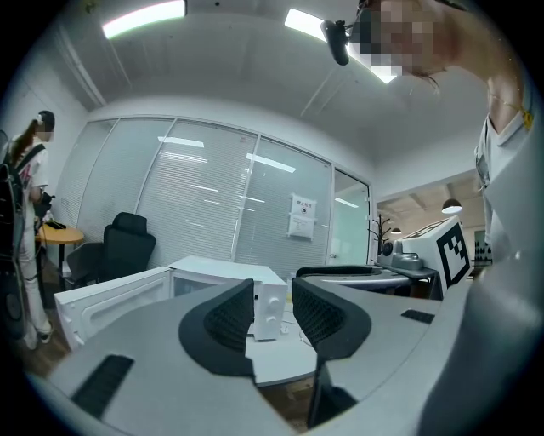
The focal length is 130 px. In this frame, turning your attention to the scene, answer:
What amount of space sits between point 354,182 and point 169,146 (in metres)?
2.520

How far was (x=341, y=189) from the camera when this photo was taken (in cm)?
167.0

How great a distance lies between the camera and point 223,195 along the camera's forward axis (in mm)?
1185

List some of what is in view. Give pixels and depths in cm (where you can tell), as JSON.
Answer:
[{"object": "paper notice", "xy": [303, 212], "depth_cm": 140.4}, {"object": "black office chair", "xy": [123, 248]}]

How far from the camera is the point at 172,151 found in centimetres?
106.9

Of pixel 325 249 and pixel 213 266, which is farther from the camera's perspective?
pixel 325 249

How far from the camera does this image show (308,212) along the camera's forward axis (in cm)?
142.3

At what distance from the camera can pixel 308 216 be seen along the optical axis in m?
1.413

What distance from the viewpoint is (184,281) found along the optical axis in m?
0.397

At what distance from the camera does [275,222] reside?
1305 millimetres

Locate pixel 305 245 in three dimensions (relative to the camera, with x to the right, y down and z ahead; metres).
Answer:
(0.360, 0.322, 1.369)

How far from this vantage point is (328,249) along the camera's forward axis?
1446 mm

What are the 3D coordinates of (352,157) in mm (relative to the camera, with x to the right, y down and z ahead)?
(1306, -978, 1805)

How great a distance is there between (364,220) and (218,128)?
2.379 meters

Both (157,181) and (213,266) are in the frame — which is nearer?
(213,266)

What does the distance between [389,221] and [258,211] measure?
7.017ft

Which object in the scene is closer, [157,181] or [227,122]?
[157,181]

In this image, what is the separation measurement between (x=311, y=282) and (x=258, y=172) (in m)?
1.353
